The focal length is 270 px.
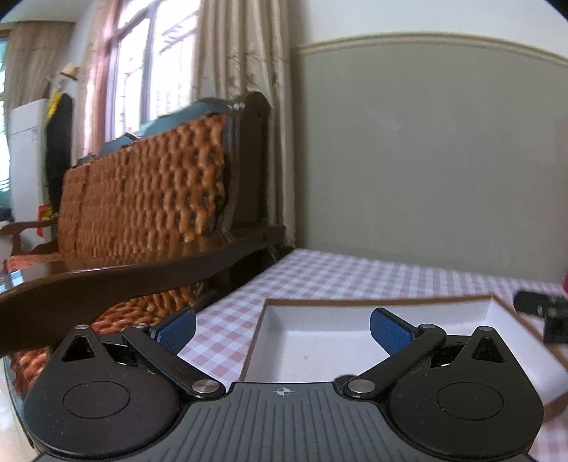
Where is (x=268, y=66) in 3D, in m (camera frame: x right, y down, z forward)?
(-0.040, -0.463, 0.578)

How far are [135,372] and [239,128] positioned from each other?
561mm

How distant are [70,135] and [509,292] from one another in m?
2.361

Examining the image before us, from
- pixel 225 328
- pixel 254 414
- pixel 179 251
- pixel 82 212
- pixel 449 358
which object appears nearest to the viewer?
pixel 254 414

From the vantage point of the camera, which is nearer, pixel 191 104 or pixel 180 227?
pixel 180 227

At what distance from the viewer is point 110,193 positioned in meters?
0.844

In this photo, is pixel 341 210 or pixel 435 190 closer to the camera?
pixel 435 190

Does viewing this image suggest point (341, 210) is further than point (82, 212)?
No

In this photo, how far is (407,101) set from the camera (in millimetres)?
494

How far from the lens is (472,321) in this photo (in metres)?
0.297

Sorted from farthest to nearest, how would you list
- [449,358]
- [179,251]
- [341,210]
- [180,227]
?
[341,210] > [180,227] > [179,251] > [449,358]

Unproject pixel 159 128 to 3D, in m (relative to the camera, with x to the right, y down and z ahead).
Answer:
(-0.407, -0.383, 0.743)

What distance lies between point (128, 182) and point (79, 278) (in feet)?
2.225

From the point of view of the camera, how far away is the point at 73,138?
4.294 ft

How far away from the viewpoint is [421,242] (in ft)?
1.832

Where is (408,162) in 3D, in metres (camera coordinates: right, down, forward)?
(0.281, -0.186, 0.534)

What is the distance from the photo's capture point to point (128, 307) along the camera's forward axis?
26.67 inches

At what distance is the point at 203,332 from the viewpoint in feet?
1.061

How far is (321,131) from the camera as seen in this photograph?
2.026 feet

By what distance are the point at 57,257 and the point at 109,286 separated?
4.638ft

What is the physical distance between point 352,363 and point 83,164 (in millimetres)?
1559

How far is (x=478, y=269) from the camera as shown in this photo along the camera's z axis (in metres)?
0.493

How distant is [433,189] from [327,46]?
17.84 inches
